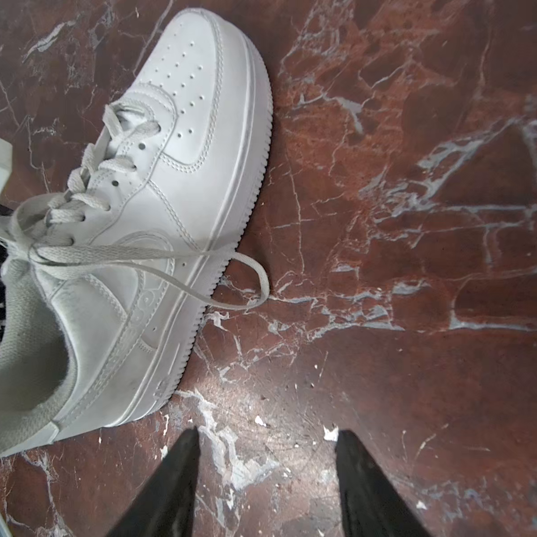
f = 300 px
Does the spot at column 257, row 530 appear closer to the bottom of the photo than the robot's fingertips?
Yes.

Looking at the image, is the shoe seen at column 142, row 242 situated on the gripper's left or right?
Relative to my fingers, the shoe seen at column 142, row 242 is on my left.

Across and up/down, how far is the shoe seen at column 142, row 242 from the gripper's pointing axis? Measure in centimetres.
Aligning the claw with the shoe seen at column 142, row 242 in the gripper's frame takes 6.7 centimetres left and 2.2 centimetres up.

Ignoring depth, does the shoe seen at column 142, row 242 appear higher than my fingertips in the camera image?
Yes.

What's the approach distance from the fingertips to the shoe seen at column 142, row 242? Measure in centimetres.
Only counting the approach direction, the shoe seen at column 142, row 242 is forward of the fingertip plane by 10.2 centimetres.

